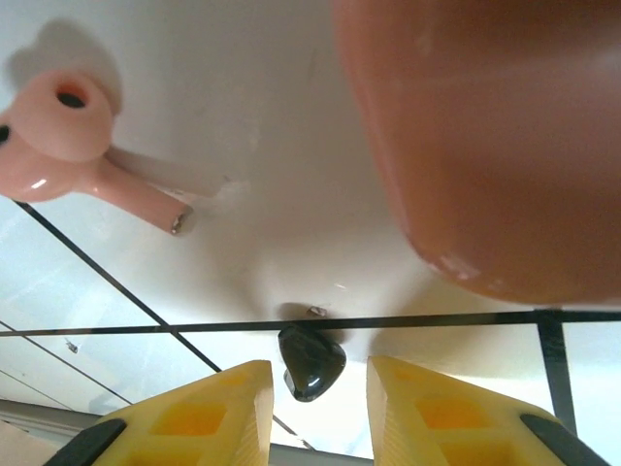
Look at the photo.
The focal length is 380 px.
Dragging both straight at the camera, does the pink earbud at 73,136 reach it after the black earbud at 310,361?
No.
Measuring sideways from the large pink rounded case at 485,146, which edge of the frame, left or right, could a ruler reach only in the longest distance?
Left.
Pulled directly away from the camera, would the pink earbud at 73,136 lead the way ahead of the black earbud at 310,361?
No.
If this photo were mirrored horizontally, which would appear on the right, the pink earbud at 73,136 or the black earbud at 310,361?
The pink earbud.
Sweeping the gripper from the image's right edge toward its left edge, which object does it meet first, the pink earbud at 73,136 or the black earbud at 310,361?
The black earbud.
